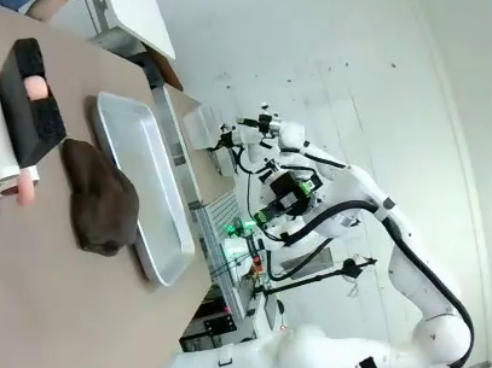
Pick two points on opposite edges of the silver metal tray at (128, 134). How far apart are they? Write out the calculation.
True size ≈ 36.6 cm
Opposite edges: (115, 95), (178, 278)
Size in pixels = √((178 - 115)² + (278 - 95)²) = 194 px
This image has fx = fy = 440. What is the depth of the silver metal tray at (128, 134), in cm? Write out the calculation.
Distance = focal length × true size / size in pixels = 440 × 36.6 / 194 = 83.0 cm
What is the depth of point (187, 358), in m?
1.020
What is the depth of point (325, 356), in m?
0.872
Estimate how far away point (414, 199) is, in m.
3.465
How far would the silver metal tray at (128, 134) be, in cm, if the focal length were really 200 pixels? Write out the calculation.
Distance = focal length × true size / size in pixels = 200 × 36.6 / 194 = 37.7 cm
